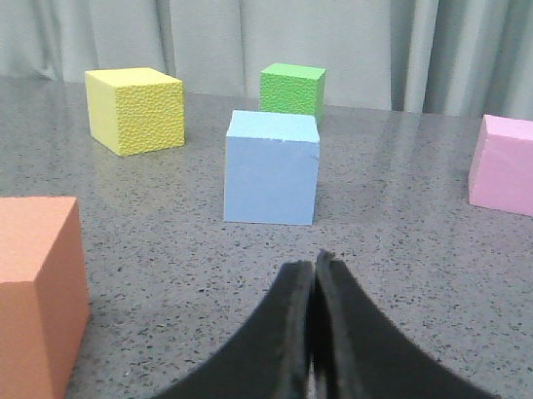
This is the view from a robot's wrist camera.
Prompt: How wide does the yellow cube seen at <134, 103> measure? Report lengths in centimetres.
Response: 8.3

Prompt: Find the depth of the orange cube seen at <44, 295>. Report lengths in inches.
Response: 6.2

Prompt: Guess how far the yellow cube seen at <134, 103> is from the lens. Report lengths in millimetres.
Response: 396

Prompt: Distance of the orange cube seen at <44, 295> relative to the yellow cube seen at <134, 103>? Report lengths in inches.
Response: 10.5

